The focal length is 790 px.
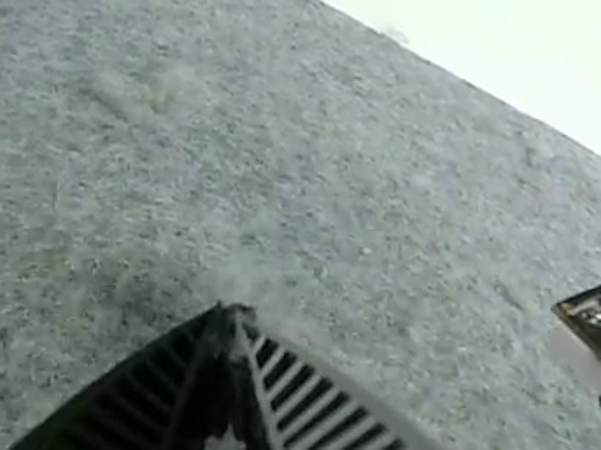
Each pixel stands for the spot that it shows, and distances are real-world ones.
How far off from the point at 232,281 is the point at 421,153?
151 millimetres

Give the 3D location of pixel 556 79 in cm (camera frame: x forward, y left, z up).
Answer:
(45.1, -14.3, 8.1)

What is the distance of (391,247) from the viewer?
32.5cm

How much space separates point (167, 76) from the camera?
0.329 metres

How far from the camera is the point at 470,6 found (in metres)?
0.433

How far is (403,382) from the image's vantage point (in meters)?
0.277

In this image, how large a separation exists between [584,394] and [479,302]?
5.3 cm

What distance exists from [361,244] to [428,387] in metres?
0.064

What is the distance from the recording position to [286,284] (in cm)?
28.1

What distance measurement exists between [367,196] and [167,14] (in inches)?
4.93

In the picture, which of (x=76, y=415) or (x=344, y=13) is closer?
(x=76, y=415)

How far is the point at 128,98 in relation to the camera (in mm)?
308

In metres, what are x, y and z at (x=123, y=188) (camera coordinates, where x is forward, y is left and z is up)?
(0.274, 0.062, 0.013)

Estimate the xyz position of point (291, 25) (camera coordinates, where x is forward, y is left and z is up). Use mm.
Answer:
(408, 5, 103)

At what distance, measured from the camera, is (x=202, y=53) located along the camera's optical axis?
353 mm

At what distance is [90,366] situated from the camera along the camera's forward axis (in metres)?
0.221

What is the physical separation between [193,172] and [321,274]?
62mm

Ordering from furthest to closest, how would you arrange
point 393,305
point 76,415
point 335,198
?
point 335,198
point 393,305
point 76,415

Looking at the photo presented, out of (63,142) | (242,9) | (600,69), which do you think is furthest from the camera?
(600,69)

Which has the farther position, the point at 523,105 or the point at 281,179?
the point at 523,105

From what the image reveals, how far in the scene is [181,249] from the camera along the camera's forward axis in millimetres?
268

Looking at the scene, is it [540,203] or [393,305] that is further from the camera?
[540,203]

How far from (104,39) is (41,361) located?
159mm
